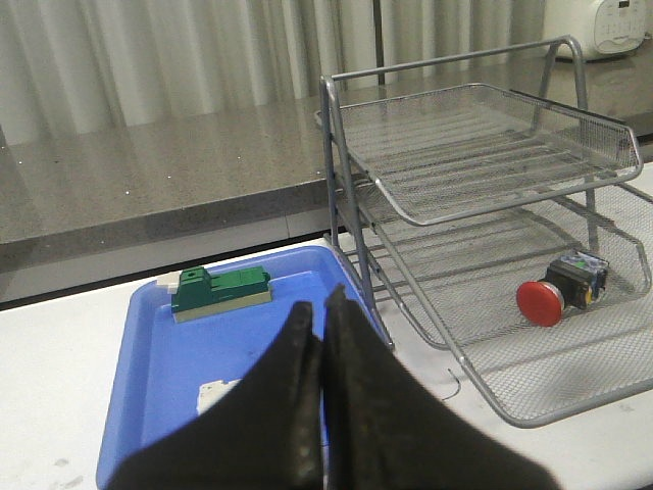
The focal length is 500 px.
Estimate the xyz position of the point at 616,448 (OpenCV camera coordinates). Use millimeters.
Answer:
(222, 174, 386)

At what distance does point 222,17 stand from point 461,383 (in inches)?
42.29

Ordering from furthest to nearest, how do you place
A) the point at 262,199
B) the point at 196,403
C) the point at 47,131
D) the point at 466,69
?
the point at 466,69, the point at 47,131, the point at 262,199, the point at 196,403

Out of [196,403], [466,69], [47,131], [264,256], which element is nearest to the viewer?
[196,403]

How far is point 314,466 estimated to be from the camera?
6.8 centimetres

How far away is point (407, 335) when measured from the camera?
1.770 ft

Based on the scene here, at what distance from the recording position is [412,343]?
52.7 centimetres

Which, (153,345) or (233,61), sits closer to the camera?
(153,345)

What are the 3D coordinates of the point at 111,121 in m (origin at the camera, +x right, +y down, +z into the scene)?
(-0.551, -0.257, 1.288)

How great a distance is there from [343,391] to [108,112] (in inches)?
53.18

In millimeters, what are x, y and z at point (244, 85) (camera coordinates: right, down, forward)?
(-214, -353, 1292)

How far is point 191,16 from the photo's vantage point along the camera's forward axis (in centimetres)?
118.0

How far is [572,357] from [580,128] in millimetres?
241

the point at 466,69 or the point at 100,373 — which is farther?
the point at 466,69

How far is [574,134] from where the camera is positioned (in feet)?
1.786

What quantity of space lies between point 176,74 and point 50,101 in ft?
0.990

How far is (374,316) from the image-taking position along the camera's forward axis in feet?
1.780

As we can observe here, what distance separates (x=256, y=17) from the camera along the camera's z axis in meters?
1.228

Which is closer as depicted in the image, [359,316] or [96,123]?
[359,316]

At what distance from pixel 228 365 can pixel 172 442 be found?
48.5cm

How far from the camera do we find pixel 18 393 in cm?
53.0

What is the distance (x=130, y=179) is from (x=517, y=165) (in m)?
0.628

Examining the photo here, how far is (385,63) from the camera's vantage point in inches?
53.51
